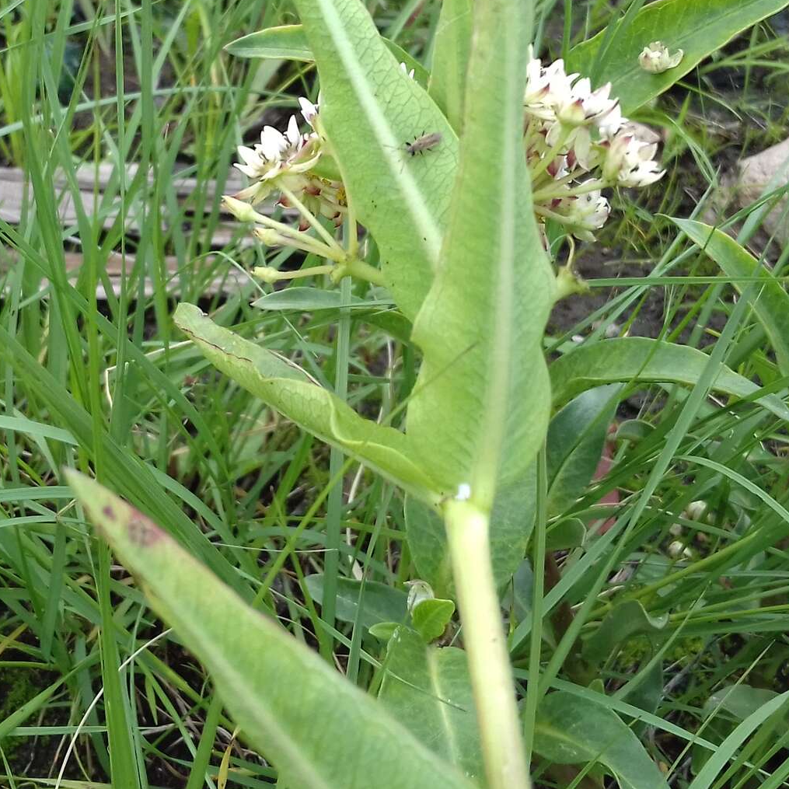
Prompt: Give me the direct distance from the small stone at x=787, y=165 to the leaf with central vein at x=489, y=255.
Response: 18.7in

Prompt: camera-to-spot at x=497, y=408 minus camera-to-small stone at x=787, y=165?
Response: -17.0in

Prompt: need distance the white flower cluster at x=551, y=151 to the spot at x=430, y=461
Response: 4.1in

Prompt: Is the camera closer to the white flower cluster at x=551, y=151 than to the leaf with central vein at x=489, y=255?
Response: no

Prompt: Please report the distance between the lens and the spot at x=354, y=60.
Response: 19.3in

